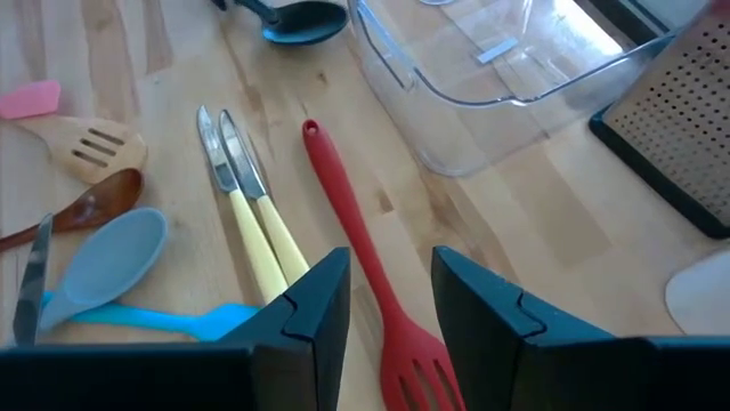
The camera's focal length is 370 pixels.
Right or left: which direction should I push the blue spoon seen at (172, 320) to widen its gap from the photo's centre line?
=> left
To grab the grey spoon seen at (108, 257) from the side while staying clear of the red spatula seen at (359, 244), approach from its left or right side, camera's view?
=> left
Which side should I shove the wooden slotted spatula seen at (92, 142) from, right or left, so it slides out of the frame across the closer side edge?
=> right
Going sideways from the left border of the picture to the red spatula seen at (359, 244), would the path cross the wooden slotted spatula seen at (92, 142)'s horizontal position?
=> yes
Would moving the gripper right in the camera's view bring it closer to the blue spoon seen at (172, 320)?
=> no
